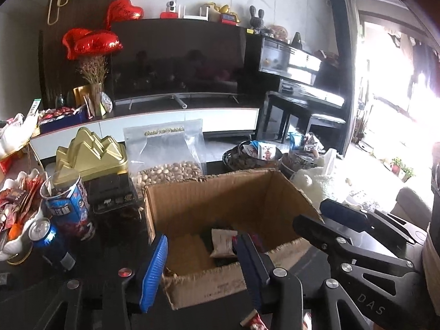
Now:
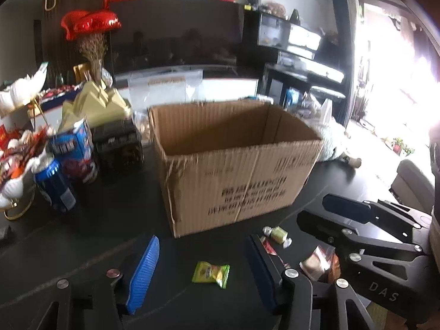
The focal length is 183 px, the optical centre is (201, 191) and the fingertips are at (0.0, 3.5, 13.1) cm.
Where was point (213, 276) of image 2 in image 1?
out of view
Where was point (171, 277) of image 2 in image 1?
out of view
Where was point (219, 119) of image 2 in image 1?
[219, 192]
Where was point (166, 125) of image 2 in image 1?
[163, 202]
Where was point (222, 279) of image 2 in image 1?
out of view
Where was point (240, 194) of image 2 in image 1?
[234, 283]
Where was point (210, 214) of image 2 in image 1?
[207, 296]
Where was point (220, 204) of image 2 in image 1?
[216, 291]
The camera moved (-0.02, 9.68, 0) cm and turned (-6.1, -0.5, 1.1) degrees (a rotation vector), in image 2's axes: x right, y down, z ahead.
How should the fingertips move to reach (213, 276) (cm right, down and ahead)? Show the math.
In image 1: out of view, so can't triangulate
Depth ≈ 22.3 cm
Right of the camera ≈ 1.6 cm
Down from the camera ≈ 11.2 cm
From the fingertips = (right, down, depth) - fingertips = (1.6, 11.2, 22.3) - (0.0, 3.5, 13.1) = (1.6, 7.7, 9.2) cm
Between the fingers? no
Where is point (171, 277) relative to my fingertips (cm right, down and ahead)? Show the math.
In image 1: out of view, so can't triangulate
Depth ≈ 23.1 cm
Right of the camera ≈ -4.2 cm
Down from the camera ≈ 11.8 cm
From the fingertips = (right, down, depth) - fingertips = (-4.2, 11.8, 23.1) - (0.0, 3.5, 13.1) = (-4.2, 8.3, 10.0) cm
Between the fingers? no
